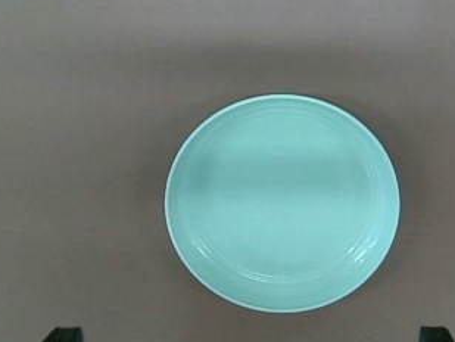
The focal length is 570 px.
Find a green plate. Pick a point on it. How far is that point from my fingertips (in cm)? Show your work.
Where the fingertips would meet: pixel (252, 340), depth ≈ 16.4 cm
Green plate: pixel (281, 187), depth ≈ 49.5 cm
Ahead = object depth − fingertip depth = 49.5 − 16.4 = 33.1 cm
Right of the fingertips ≈ 0.4 cm
Down from the fingertips ≈ -0.7 cm
Distance = √(ahead² + right² + down²) = √(33.1² + 0.4² + (-0.7)²) = 33.1 cm
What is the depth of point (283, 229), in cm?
50.5
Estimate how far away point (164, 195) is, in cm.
50.3
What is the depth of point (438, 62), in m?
0.475
